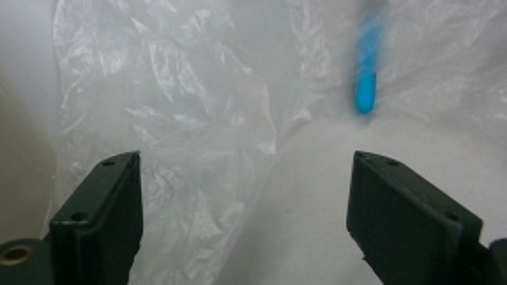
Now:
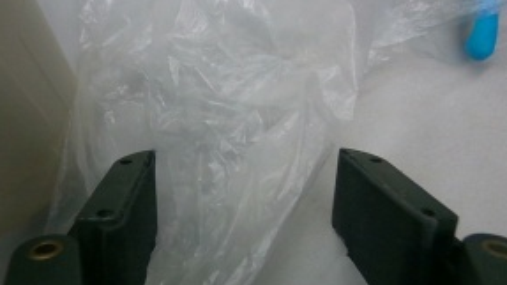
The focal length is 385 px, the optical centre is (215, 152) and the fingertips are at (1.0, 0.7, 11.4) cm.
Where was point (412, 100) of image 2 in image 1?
[317, 148]
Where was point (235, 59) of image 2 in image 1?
[182, 126]
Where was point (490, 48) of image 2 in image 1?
[371, 102]
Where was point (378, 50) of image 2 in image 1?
[288, 112]
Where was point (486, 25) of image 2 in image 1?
[367, 83]
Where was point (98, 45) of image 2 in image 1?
[73, 128]
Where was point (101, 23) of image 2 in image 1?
[74, 114]
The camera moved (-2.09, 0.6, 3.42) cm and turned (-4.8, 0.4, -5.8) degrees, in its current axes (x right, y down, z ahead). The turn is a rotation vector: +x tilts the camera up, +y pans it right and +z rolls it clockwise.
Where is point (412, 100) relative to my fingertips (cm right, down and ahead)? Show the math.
Match in image 1: (317, 148)
Lens distortion: small
With the camera's turn undone = (317, 148) rotated by (4.8, -0.4, 5.8) degrees = (316, 126)
Shift in x = 316 - 412 = -96 px
Pixels from centre = 316 - 215 = 101 px
Depth = (focal length * move right - pixels from centre * move ahead) / shift = (385 * (-2.09) - 101 * 3.42) / (-96) = (-804.65 - 345.42) / (-96) = -1150.07 / (-96) = 12.0 cm
Right of the camera = (x - centre x) * depth / focal length = (412 - 215) * 12.0 / 385 = 6.1 cm
Down from the camera = (y - centre y) * depth / focal length = (100 - 152) * 12.0 / 385 = -1.6 cm
Offset = (right, down, depth) - fingertips = (6.1, -1.6, 12.0) - (1.0, 0.7, 11.4) = (5.1, -2.3, 0.6) cm
Is that point where the fingertips would close? no
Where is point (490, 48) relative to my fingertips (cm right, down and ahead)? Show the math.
Match in image 1: (371, 102)
Lens distortion: small
With the camera's turn undone = (371, 102) rotated by (4.8, -0.4, 5.8) degrees = (376, 85)
Shift in x = 376 - 490 = -114 px
Pixels from centre = 376 - 215 = 161 px
Depth = (focal length * move right - pixels from centre * move ahead) / shift = (385 * (-2.09) - 161 * 3.42) / (-114) = (-804.65 - 550.62) / (-114) = -1355.27 / (-114) = 11.9 cm
Right of the camera = (x - centre x) * depth / focal length = (490 - 215) * 11.9 / 385 = 8.5 cm
Down from the camera = (y - centre y) * depth / focal length = (48 - 152) * 11.9 / 385 = -3.2 cm
Offset = (right, down, depth) - fingertips = (8.5, -3.2, 11.9) - (1.0, 0.7, 11.4) = (7.5, -3.9, 0.5) cm
Is that point where the fingertips would close? no
